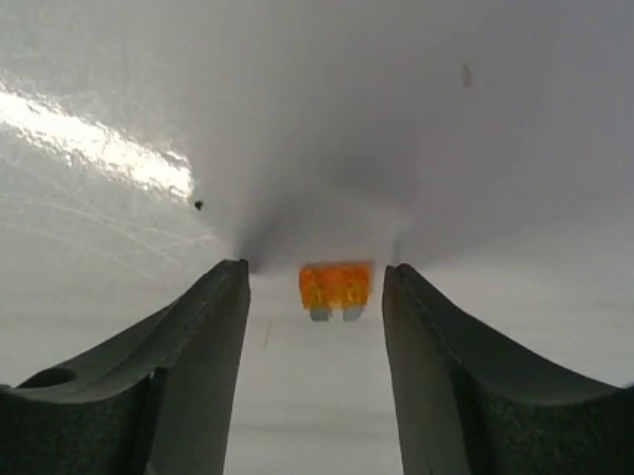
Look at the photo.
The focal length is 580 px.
The length of the tiny orange plastic fuse is what? Tell me briefly.
It's 0.019 m long.
How wide is the tiny orange plastic fuse, for grasping purposes? Tell me briefly.
0.012 m, roughly.
